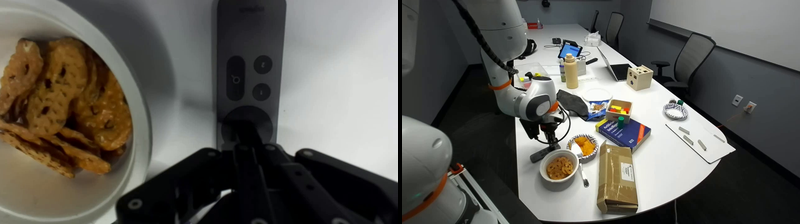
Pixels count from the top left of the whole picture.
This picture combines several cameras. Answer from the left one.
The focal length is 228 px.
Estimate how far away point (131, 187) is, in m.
0.135
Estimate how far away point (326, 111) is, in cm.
17.6
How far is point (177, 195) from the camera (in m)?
0.096
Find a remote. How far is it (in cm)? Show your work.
Pixel: (251, 34)
Endpoints: (215, 73), (281, 76)
Apparent size = √((281 - 215)² + (76 - 73)²) = 66 px
Actual size ≈ 4.8 cm
Depth = focal length · actual size / apparent size = 228 · 4.8 / 66 = 16.6 cm
